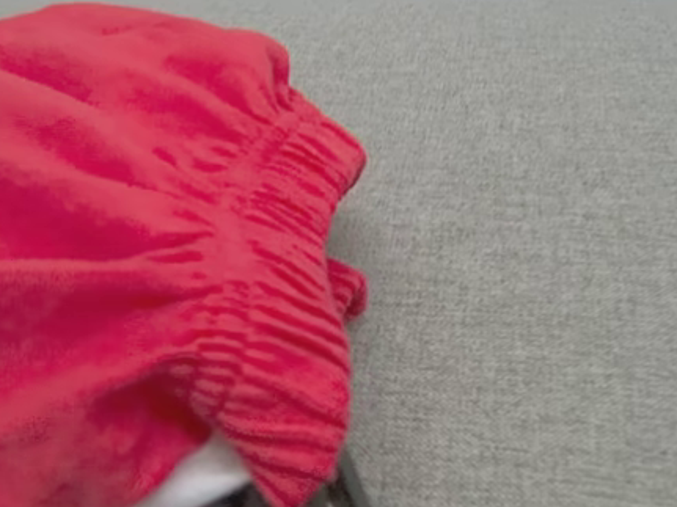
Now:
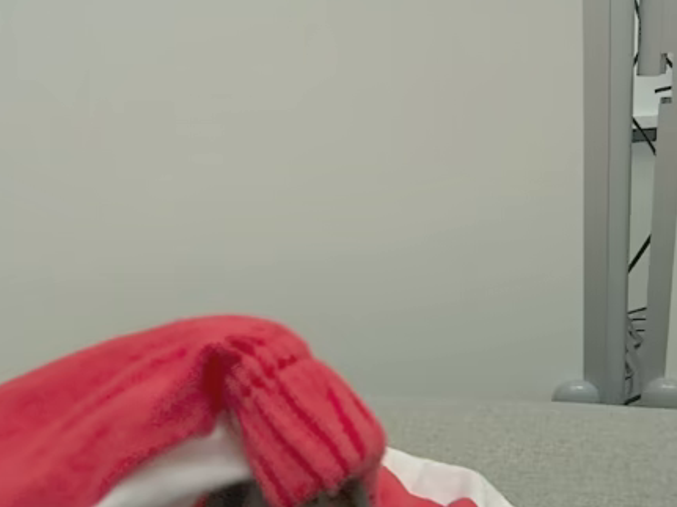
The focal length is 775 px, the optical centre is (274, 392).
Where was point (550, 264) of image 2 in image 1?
out of view
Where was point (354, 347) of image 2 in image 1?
out of view
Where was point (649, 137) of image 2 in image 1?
out of view
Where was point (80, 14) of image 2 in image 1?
out of view
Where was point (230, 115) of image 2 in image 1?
out of view
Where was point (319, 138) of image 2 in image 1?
out of view
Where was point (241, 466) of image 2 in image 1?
on the gripper
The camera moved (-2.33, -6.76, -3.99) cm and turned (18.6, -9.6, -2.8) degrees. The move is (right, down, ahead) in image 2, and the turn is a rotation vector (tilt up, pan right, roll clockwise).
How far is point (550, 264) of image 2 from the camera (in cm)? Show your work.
Match in image 1: out of view, so can't triangulate
Estimated depth ≈ 65.1 cm
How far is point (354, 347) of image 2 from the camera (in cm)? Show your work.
Match in image 1: out of view, so can't triangulate
Estimated depth ≈ 76.2 cm
